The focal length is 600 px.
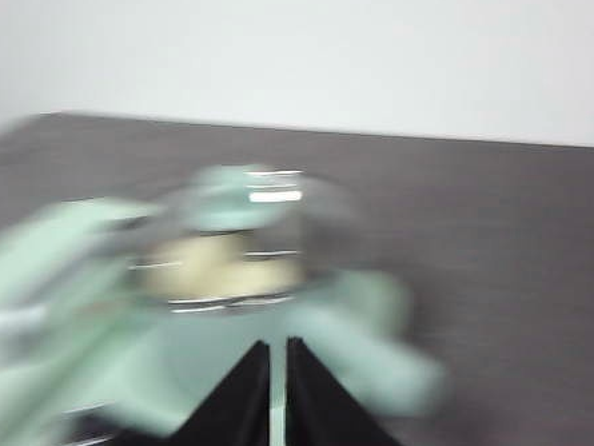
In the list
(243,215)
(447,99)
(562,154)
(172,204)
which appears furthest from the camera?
(447,99)

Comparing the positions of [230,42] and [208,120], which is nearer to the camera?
[230,42]

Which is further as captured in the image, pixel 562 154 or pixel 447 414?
pixel 562 154

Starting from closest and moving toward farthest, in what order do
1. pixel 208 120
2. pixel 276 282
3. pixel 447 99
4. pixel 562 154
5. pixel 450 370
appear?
pixel 276 282 → pixel 450 370 → pixel 562 154 → pixel 447 99 → pixel 208 120

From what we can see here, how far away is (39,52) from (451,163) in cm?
76.3

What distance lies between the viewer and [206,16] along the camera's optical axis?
0.879 metres

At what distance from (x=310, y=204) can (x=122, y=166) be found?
505 millimetres

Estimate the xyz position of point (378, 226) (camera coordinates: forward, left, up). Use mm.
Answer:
(647, -87, -4)

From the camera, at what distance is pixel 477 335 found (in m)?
0.496

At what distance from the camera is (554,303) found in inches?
20.28

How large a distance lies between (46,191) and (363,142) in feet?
1.447

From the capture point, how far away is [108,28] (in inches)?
38.18

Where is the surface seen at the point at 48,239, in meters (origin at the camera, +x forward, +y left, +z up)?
(0.534, 0.223, -0.015)

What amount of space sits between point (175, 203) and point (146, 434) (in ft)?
0.517

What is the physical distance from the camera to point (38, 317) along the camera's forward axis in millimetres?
395

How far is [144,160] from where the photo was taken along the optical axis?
865 millimetres

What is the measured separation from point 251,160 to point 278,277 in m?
0.434

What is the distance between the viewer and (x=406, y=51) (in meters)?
0.773

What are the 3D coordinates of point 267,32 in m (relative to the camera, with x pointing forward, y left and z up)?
(0.847, 0.042, 0.269)

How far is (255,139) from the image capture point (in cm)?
88.0

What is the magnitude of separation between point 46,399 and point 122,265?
11.5 centimetres

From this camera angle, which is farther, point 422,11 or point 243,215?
point 422,11

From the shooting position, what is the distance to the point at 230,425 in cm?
8.7
